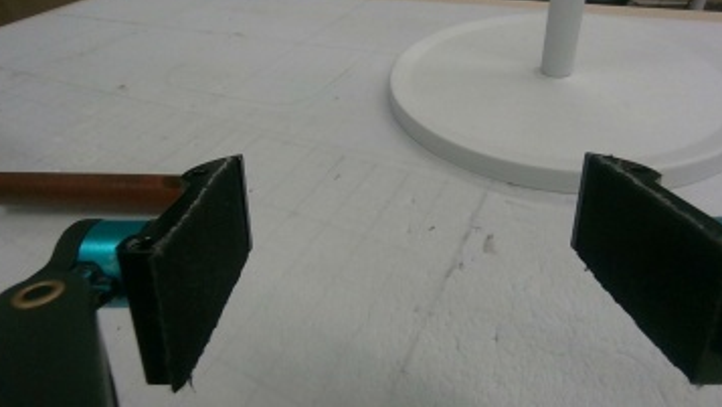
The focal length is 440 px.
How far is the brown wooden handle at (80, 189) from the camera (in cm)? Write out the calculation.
Real span ≈ 1.6 cm
Edge pixels: (80, 206), (81, 174)
Apparent span = sqrt((81 - 80)^2 + (206 - 174)^2) = 32 px
Distance = focal length * real span / apparent span = 440 * 1.6 / 32 = 22.0 cm
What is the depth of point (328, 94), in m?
0.301
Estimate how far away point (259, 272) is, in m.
0.181
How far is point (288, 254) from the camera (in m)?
0.188
